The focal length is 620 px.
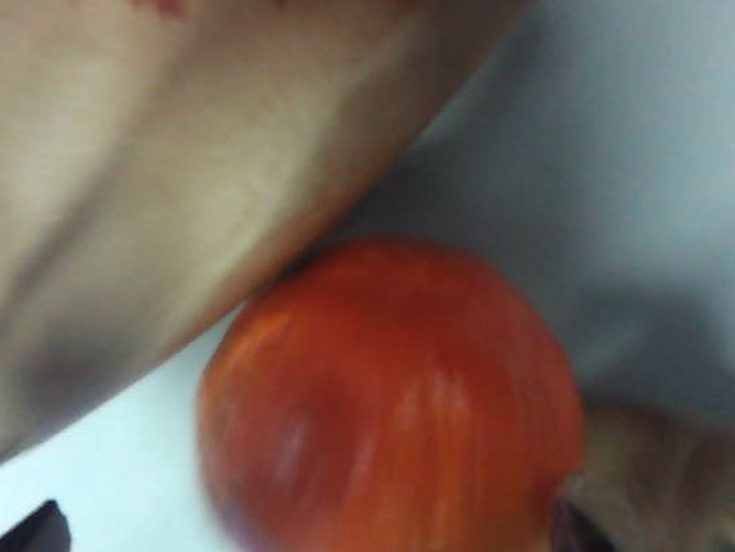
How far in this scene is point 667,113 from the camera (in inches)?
6.08

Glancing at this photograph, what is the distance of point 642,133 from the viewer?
0.511 feet

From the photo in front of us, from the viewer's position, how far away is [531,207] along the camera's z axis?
0.163m

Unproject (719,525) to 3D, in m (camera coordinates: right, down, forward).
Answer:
(0.077, 0.054, 0.137)

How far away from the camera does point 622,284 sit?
6.19 inches

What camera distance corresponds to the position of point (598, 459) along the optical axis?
0.145 metres

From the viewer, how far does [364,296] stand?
120 millimetres

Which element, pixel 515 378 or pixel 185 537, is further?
pixel 185 537

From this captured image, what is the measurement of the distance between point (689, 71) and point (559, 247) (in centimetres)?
5.2

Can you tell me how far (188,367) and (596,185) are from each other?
0.416ft

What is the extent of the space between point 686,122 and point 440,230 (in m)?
0.066

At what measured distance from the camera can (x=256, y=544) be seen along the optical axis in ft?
0.389

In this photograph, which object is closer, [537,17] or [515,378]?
[515,378]

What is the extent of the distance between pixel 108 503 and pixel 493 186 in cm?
15.1

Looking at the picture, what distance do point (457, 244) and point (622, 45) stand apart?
2.53 inches

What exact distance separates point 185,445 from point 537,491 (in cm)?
11.4

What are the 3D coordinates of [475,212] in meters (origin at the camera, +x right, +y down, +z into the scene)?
(0.029, -0.017, 0.166)

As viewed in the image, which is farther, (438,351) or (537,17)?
(537,17)

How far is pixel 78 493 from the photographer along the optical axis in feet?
0.651

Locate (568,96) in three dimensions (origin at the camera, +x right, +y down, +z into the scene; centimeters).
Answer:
(5.2, -4.6, 16.0)

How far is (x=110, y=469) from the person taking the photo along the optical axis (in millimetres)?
196
